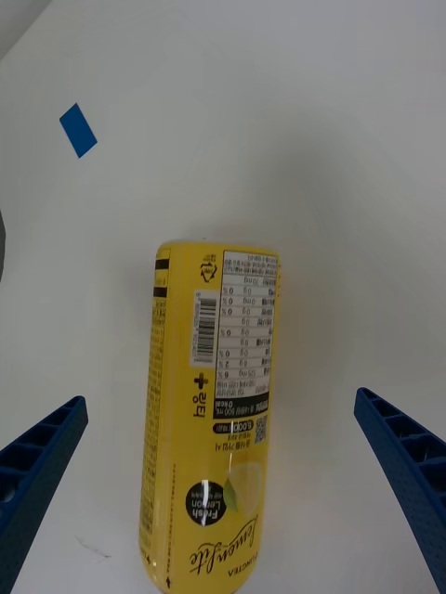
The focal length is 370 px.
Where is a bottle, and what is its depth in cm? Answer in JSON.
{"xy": [210, 427], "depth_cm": 15.8}
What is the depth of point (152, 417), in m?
0.172
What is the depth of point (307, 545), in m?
0.202
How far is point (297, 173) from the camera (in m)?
0.209
